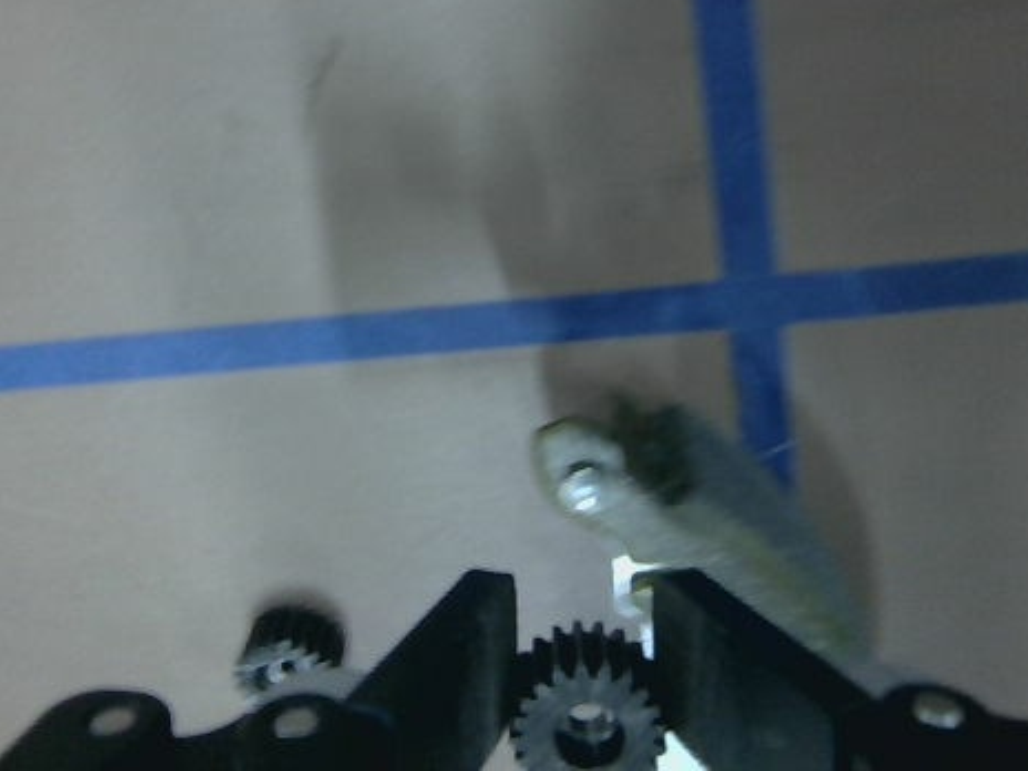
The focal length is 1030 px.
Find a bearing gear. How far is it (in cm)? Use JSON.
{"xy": [594, 665], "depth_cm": 12.7}
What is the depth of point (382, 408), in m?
0.197
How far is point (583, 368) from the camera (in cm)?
19.2
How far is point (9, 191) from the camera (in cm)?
18.6
